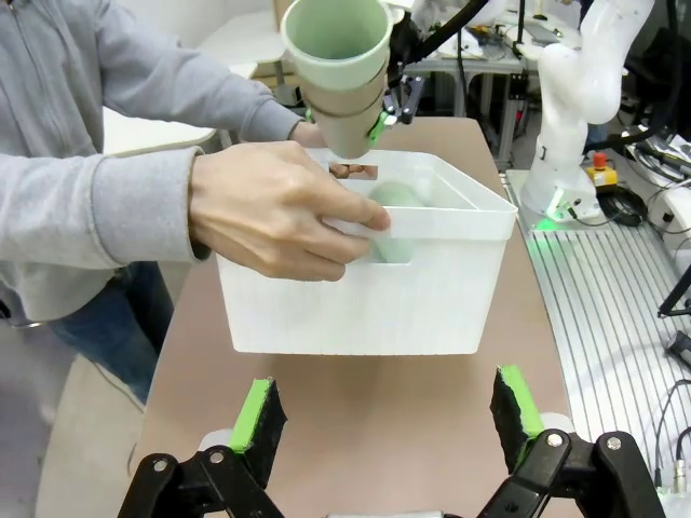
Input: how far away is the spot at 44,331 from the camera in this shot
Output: 174.3 centimeters.
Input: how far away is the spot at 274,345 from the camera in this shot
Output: 38.4 centimeters.
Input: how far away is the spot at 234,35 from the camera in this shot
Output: 203.7 centimeters.
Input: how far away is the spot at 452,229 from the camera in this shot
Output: 30.9 centimeters.
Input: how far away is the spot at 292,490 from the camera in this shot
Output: 42.9 centimeters.
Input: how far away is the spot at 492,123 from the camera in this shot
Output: 223.2 centimeters.
